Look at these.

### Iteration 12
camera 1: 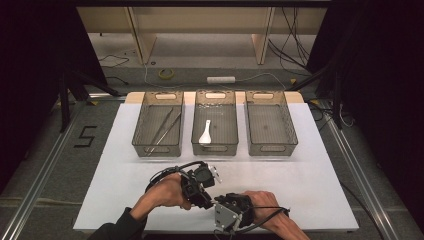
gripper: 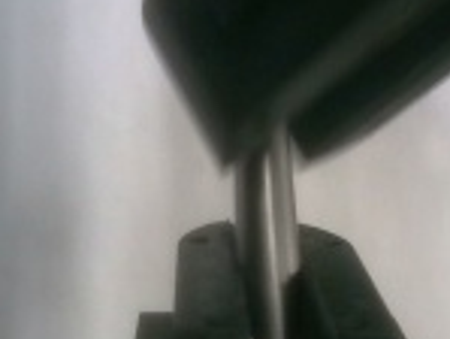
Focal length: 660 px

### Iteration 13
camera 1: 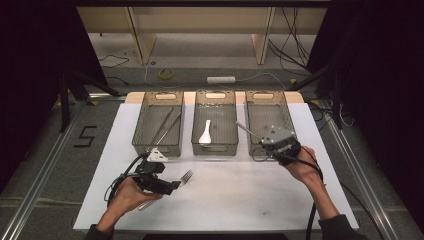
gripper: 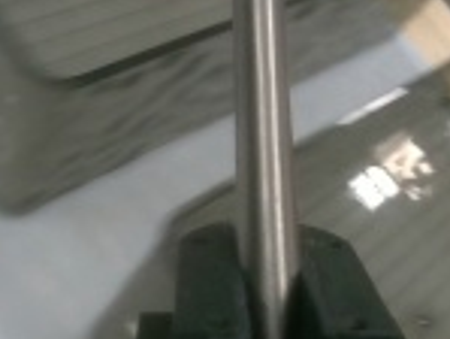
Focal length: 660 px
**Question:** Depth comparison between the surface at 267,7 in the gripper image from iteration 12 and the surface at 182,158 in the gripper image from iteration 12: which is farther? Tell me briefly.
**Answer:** The surface at 182,158 in the gripper image from iteration 12 is deeper.

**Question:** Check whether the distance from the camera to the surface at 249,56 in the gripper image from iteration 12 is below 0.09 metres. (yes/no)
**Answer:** Yes.

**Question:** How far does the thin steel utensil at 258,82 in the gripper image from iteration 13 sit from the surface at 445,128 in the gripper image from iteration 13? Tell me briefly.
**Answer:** 0.281 metres

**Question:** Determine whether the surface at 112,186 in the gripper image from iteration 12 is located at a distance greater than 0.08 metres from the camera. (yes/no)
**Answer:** Yes.

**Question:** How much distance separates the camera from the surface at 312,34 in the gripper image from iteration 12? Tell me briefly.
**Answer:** Looks like 0.070 metres.

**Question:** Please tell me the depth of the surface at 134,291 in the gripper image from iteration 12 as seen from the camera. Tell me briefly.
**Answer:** Around 0.141 metres.

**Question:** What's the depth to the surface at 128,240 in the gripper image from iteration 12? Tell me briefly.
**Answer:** 0.144 metres, roughly.

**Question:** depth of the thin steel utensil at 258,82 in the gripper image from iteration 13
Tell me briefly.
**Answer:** That's 0.094 metres.

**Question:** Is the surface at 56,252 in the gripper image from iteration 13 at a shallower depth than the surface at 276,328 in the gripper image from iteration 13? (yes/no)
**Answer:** No.

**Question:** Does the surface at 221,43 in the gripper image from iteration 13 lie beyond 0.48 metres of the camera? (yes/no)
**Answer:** No.

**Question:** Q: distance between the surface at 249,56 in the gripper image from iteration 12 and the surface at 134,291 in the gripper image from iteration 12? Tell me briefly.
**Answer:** Just about 0.089 metres.

